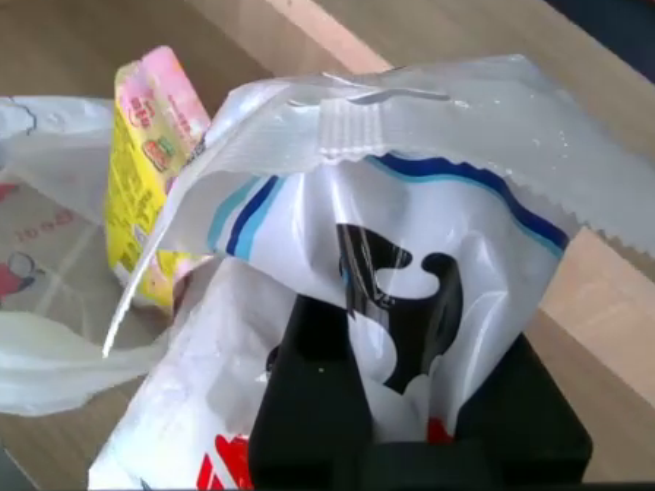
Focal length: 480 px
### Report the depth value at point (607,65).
389 mm.

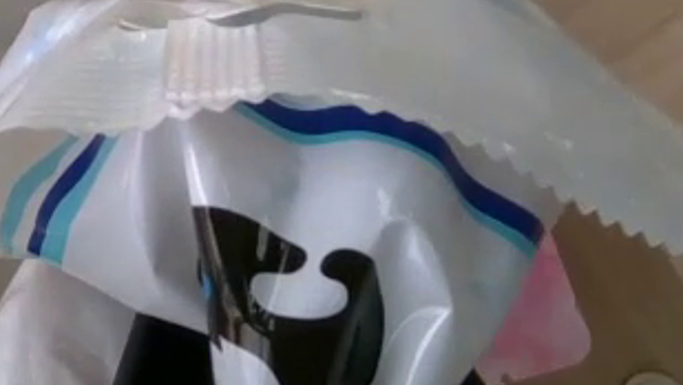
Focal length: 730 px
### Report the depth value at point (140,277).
83 mm.

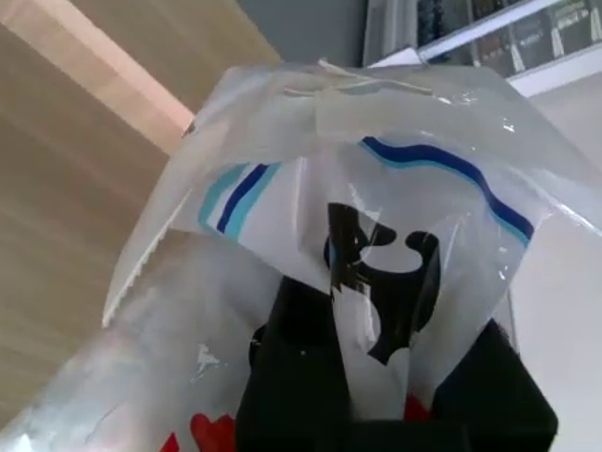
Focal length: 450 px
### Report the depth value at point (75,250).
626 mm.

